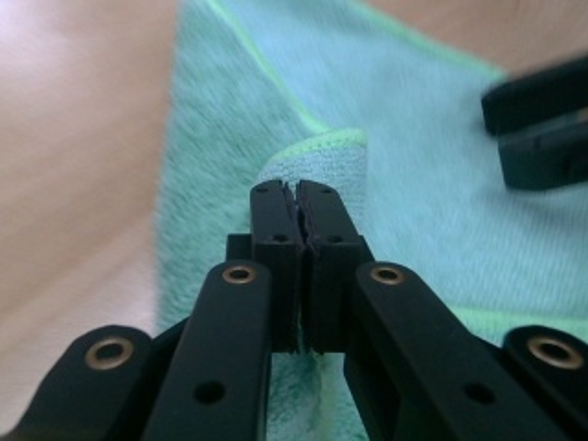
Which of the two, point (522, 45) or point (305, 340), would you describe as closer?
point (305, 340)

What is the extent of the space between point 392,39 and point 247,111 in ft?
0.33

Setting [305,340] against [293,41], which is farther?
[293,41]

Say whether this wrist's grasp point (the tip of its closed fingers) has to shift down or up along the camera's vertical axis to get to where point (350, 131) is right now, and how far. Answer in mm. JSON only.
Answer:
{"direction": "up", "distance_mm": 39}

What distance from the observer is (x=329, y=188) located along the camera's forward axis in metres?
0.12

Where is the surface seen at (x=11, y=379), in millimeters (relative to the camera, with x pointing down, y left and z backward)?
(43, 76, -100)

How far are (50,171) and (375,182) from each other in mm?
120

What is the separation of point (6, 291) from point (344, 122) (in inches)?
5.39

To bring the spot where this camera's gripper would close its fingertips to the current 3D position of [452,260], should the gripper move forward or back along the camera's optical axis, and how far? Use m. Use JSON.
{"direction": "forward", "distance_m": 0.032}

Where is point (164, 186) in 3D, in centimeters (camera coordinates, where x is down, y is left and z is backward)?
(-1.2, 4.5, -13.5)

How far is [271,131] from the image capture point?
0.15 m

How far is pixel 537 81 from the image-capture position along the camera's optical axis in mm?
161

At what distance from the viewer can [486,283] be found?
0.14 meters

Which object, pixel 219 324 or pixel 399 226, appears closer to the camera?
pixel 219 324

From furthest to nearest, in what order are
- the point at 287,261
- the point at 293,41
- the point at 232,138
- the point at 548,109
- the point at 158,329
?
the point at 293,41 → the point at 548,109 → the point at 232,138 → the point at 158,329 → the point at 287,261

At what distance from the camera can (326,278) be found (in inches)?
3.30

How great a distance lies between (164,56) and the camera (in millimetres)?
173

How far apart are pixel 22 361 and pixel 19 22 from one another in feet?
0.50

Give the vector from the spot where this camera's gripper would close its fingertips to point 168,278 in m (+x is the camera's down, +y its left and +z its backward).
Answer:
(0.011, 0.039, -0.003)

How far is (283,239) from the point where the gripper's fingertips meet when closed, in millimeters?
25

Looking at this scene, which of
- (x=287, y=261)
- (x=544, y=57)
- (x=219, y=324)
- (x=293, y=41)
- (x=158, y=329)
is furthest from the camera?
(x=544, y=57)

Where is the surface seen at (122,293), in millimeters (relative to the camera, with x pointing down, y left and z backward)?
(22, 52, -117)

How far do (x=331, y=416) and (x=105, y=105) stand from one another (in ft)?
0.45

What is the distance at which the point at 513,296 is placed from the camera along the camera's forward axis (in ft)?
0.43

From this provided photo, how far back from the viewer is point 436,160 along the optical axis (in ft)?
0.55

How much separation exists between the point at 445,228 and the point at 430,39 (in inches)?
4.61

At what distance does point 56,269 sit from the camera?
11.7cm
